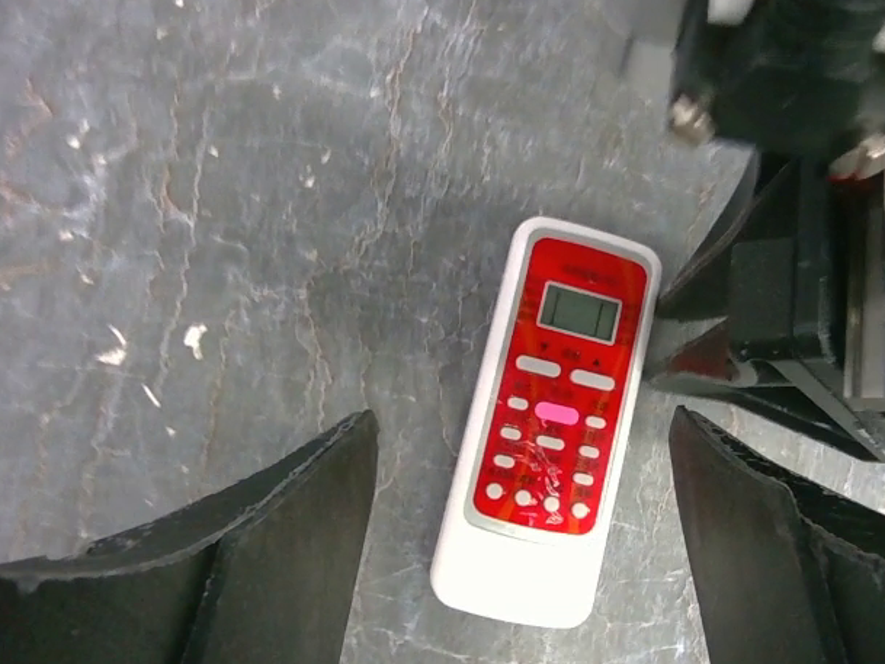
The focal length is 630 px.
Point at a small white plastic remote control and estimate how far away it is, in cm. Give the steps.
Location: (542, 452)
Endpoints: (504, 619), (597, 231)
Size in the image = sqrt((597 - 504)^2 + (619 - 231)^2) = 399 px
True size ≈ 13.3 cm
Distance from the camera = focal length * true size / size in the image = 630 * 13.3 / 399 = 21.0 cm
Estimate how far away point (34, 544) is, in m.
0.190
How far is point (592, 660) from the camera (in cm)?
21.8
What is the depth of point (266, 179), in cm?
21.4
